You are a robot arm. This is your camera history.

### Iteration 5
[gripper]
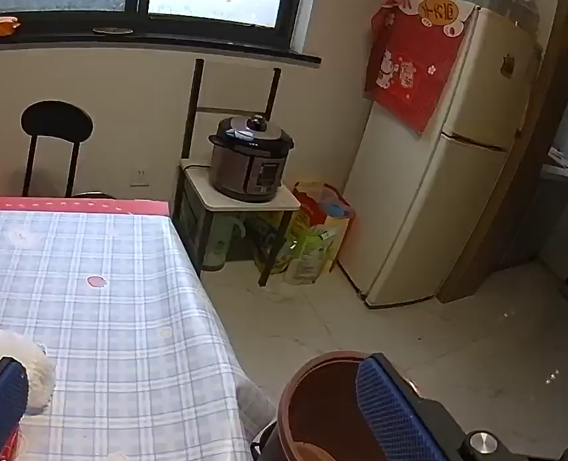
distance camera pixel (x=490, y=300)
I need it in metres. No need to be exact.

2.2 m

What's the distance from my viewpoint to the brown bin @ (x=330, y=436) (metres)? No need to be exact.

0.7 m

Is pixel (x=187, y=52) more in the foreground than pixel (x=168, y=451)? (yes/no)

no

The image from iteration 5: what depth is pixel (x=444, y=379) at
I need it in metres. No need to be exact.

1.6 m


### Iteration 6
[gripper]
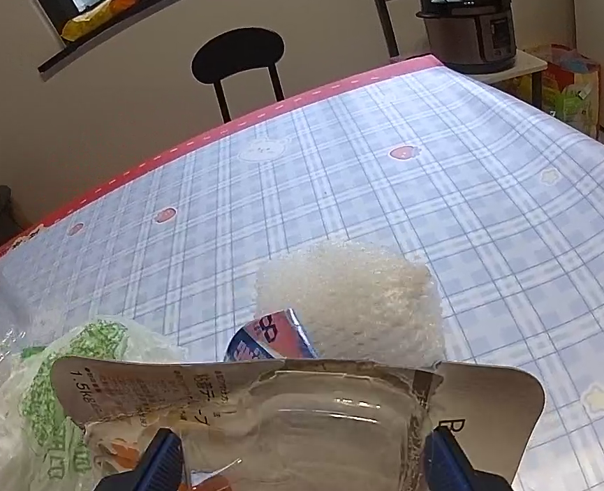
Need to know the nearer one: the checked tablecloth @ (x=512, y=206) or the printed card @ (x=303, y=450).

the printed card


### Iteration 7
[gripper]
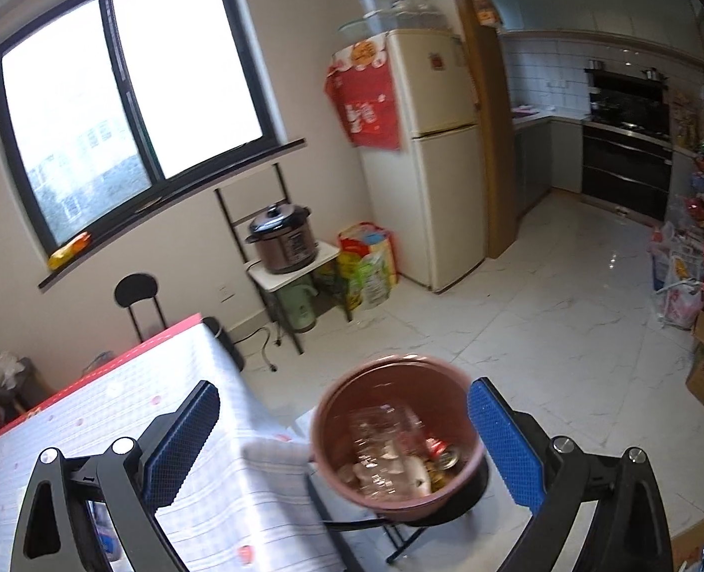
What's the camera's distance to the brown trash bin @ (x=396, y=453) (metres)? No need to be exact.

0.5 m

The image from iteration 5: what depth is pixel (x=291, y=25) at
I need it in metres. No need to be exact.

1.6 m

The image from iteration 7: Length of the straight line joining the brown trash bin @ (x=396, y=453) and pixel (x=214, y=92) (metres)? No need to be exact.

1.7 m


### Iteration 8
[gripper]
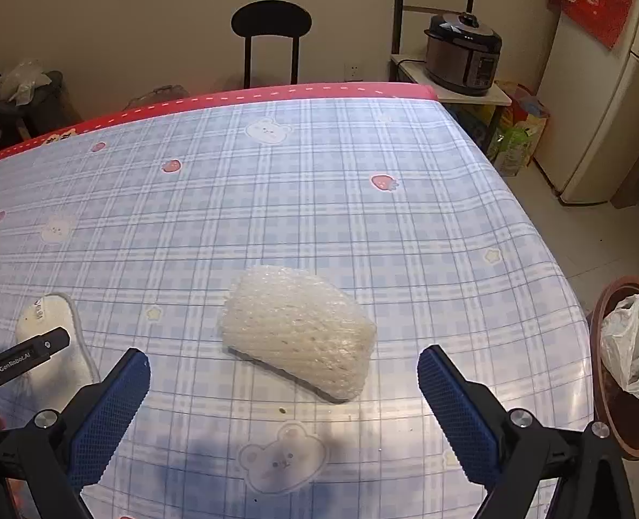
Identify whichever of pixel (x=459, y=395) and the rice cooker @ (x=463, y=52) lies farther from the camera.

the rice cooker @ (x=463, y=52)

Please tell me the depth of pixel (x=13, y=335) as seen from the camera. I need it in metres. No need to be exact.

0.3 m

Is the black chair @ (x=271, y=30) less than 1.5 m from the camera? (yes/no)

yes

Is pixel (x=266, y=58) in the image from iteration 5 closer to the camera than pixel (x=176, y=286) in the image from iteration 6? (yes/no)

no

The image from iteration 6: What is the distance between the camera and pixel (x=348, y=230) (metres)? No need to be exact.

0.4 m

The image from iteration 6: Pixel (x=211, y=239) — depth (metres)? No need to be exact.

0.4 m

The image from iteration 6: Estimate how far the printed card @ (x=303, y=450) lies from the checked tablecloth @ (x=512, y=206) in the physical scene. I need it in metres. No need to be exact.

0.3 m

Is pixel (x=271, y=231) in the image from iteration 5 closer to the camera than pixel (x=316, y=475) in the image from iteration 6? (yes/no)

no

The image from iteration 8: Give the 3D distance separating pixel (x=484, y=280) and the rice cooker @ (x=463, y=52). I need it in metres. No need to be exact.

0.9 m

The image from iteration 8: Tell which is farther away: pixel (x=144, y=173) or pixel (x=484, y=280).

pixel (x=144, y=173)

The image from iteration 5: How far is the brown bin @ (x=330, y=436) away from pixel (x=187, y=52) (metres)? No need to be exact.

1.3 m

